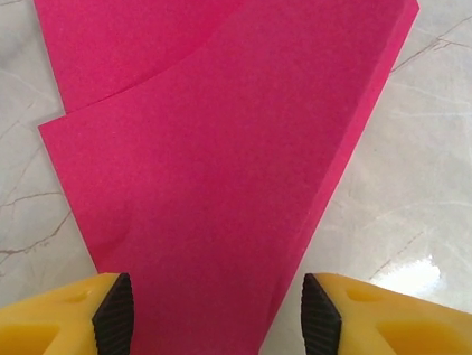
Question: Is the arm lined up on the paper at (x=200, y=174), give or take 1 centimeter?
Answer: no

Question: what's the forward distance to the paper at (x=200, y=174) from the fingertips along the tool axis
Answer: 15 millimeters

